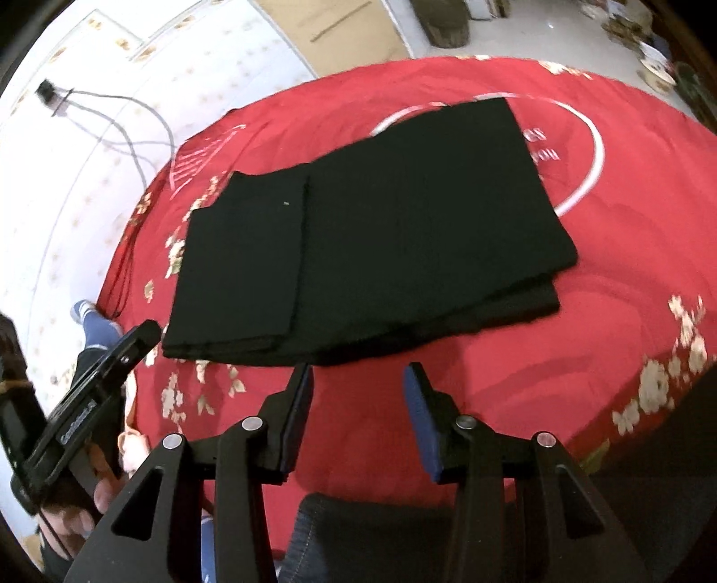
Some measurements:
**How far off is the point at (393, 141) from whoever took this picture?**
20.8 cm.

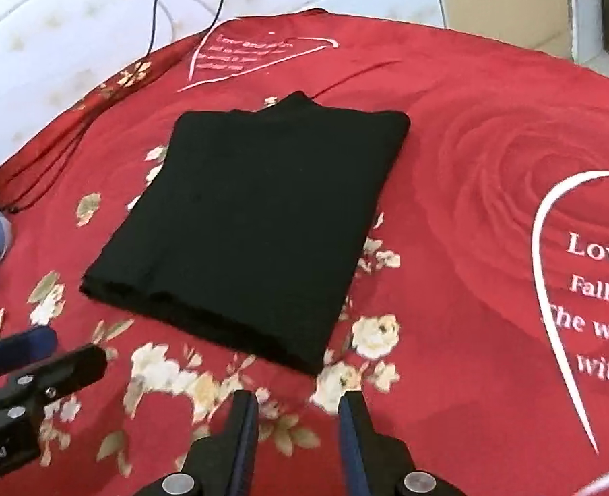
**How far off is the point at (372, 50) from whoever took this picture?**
46.5 cm.

